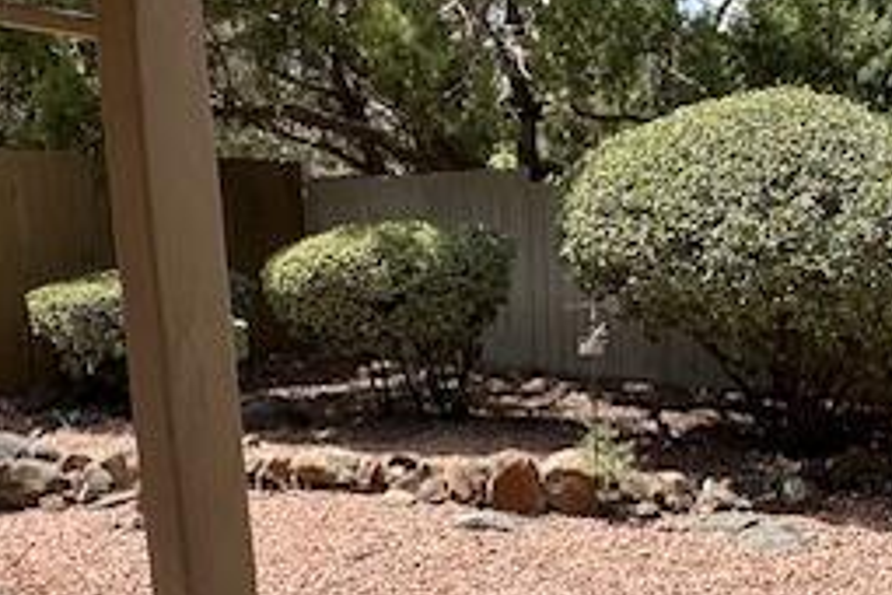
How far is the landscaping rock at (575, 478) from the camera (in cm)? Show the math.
Opposite edges: (572, 448), (572, 516)
Physical size ≈ 30.2 cm
Size in the image = 516 - 448 = 68 px
Focal length ≈ 1280 px
Distance from the camera = focal length · physical size / size in the image = 1280 · 30.2 / 68 = 568.5 cm
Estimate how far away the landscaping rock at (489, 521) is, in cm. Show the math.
Opposite edges: (452, 521), (516, 523)
Physical size ≈ 27.4 cm
Size in the image = √((516 - 452)² + (523 - 521)²) = 64 px
Distance from the camera = focal length · physical size / size in the image = 1280 · 27.4 / 64 = 548.0 cm
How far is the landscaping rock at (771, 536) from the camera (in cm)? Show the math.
Opposite edges: (736, 536), (817, 536)
Physical size ≈ 32.7 cm
Size in the image = 817 - 736 = 81 px
Distance from the camera = focal length · physical size / size in the image = 1280 · 32.7 / 81 = 516.7 cm
